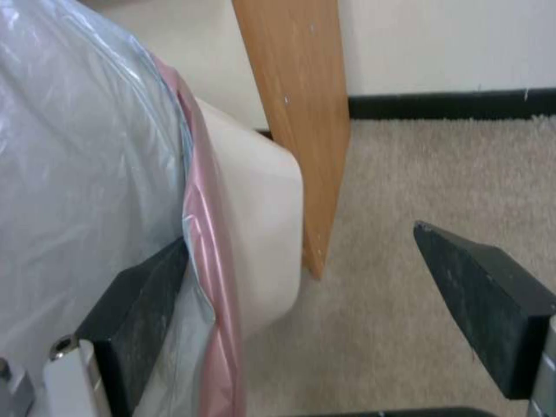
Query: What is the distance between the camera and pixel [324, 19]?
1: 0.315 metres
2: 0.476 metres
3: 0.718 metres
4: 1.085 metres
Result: 2
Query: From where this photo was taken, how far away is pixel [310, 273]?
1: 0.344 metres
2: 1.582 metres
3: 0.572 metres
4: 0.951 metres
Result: 3
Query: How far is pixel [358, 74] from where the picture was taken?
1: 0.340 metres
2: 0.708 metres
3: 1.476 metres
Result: 2
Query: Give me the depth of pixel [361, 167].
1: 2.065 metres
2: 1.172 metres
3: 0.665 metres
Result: 3
